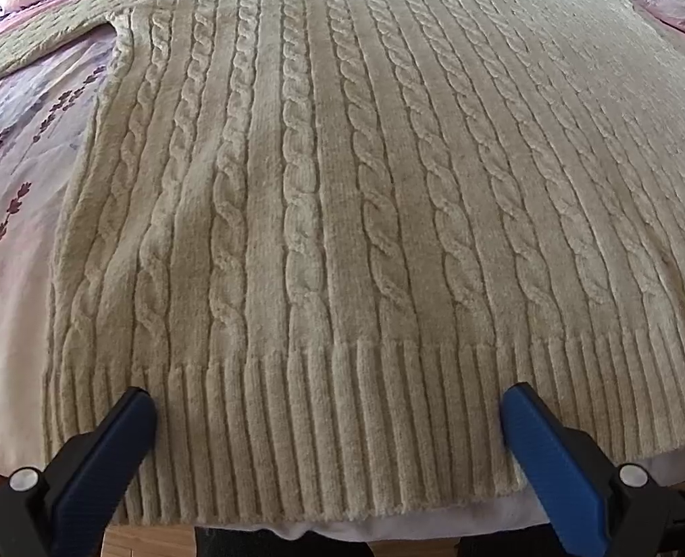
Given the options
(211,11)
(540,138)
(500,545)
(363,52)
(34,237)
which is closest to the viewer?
(34,237)

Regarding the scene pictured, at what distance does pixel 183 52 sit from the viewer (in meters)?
0.192

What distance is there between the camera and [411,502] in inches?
3.80

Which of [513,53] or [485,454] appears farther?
[513,53]

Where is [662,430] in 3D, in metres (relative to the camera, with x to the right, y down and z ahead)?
(0.109, 0.051, 0.103)

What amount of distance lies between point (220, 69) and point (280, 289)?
129 millimetres

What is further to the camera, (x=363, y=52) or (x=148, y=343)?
(x=363, y=52)

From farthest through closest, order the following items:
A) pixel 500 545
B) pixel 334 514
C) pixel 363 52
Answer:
pixel 500 545
pixel 363 52
pixel 334 514

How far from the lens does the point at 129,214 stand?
13.9 centimetres

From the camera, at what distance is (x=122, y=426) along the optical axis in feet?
0.288

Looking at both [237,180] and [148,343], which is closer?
[148,343]

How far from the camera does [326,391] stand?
0.361ft

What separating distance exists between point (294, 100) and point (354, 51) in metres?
0.053

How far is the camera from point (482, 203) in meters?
0.145

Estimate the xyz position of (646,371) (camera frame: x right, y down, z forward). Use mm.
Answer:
(106, 32, 114)

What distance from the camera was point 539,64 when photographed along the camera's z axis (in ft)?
0.663

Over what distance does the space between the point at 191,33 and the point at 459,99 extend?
156 millimetres

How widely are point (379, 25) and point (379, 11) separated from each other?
23 mm

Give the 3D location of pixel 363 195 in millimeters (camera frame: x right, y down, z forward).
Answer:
(7, -29, 142)

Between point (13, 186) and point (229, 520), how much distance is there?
18.3cm

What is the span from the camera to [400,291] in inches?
4.92

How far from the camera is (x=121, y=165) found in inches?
5.94

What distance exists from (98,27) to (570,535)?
374 millimetres
